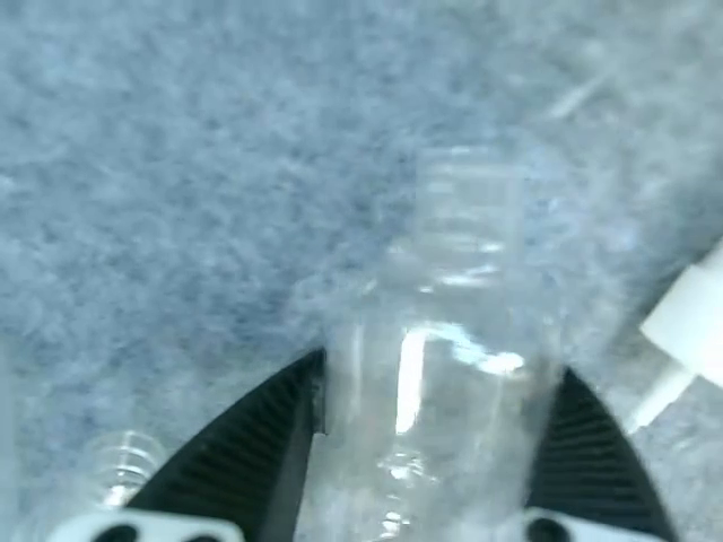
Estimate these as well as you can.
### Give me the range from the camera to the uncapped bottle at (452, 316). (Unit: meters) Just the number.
0.105

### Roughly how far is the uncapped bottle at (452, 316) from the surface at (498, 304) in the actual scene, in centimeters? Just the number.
1.0

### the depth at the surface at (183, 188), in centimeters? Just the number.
10.3

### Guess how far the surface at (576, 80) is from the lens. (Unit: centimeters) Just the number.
9.4

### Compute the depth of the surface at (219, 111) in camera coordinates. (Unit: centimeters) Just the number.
9.7

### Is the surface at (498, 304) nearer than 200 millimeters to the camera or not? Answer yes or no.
Yes

